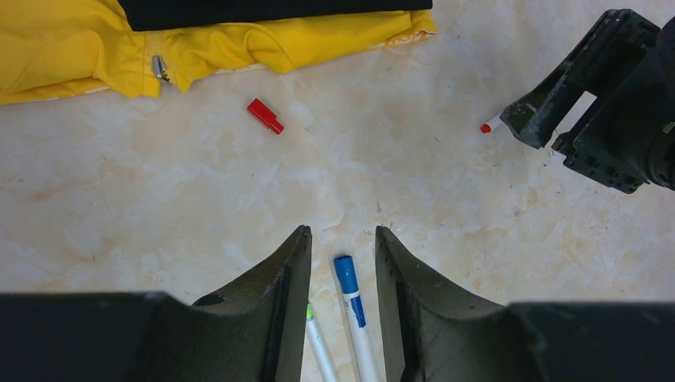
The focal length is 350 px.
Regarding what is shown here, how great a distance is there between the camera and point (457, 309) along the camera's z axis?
7.0 cm

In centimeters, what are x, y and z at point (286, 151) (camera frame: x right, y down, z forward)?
(-5.0, -3.5, 30.6)

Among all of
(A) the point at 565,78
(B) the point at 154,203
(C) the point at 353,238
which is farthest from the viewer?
(C) the point at 353,238

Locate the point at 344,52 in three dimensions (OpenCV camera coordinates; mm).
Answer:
(1, -120, 296)

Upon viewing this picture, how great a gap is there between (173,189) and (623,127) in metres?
0.329

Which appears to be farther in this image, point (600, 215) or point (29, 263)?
point (600, 215)

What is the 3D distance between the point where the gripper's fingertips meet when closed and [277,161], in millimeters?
171

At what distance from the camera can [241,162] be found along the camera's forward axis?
0.296 meters

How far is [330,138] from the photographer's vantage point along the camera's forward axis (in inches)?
12.44

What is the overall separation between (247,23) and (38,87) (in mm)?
162

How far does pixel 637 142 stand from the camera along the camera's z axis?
208 mm

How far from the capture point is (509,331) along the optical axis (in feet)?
0.119

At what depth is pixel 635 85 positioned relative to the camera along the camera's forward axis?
0.220m

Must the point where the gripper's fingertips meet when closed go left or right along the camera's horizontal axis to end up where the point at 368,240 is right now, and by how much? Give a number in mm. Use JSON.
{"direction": "right", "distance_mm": 24}

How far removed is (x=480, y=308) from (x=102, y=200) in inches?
11.67

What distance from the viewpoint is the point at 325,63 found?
317 millimetres

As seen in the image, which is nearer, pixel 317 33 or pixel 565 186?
pixel 317 33

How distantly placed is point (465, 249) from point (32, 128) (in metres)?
0.385

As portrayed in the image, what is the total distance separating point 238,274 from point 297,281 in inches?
8.23

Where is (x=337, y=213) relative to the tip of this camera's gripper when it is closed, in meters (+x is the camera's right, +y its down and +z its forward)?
(-0.005, 0.001, 0.166)

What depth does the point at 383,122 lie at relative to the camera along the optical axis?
32.9cm

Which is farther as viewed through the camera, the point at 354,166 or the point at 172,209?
the point at 354,166

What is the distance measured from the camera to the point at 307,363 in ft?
0.996

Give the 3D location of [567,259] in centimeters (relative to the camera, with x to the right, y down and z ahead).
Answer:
(24.8, 7.5, 37.6)

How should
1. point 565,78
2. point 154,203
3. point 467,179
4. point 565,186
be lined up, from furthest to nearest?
1. point 565,186
2. point 467,179
3. point 154,203
4. point 565,78

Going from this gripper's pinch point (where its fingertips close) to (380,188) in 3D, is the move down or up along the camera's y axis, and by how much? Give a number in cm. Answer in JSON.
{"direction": "up", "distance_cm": 2.2}

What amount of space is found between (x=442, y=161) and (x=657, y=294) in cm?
32.0
